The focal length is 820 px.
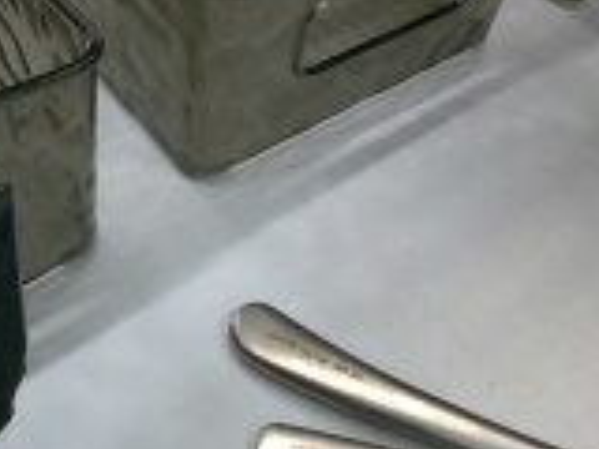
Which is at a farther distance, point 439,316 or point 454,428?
point 439,316

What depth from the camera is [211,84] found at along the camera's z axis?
22.9cm

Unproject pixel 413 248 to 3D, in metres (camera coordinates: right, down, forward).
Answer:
(0.036, 0.007, 0.261)

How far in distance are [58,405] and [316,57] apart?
0.159 meters

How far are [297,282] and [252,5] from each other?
8.3 centimetres

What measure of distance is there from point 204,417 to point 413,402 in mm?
55

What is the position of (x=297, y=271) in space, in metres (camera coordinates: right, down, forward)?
(-0.001, 0.014, 0.249)

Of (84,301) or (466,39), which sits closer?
(84,301)

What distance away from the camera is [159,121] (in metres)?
0.257

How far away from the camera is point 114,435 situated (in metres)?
0.208

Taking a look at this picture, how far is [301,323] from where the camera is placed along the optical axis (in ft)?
0.780

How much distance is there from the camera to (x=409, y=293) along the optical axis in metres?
0.250

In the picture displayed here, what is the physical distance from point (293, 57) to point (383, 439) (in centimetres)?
11.2

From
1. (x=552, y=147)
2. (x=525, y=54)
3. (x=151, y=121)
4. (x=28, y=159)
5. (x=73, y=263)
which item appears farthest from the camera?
(x=525, y=54)

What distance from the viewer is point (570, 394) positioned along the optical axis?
0.780ft

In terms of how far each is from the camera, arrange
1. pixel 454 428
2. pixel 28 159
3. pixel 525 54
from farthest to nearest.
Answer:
pixel 525 54
pixel 454 428
pixel 28 159

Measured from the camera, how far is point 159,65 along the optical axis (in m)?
0.240

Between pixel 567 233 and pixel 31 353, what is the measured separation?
0.174 m

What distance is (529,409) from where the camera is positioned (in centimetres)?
23.3

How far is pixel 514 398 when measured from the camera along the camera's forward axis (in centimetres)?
23.4

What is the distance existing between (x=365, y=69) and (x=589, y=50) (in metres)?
0.119

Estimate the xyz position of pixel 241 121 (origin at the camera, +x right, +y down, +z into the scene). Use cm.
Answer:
(-1.8, -3.2, 25.2)

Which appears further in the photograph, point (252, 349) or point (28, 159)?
point (252, 349)
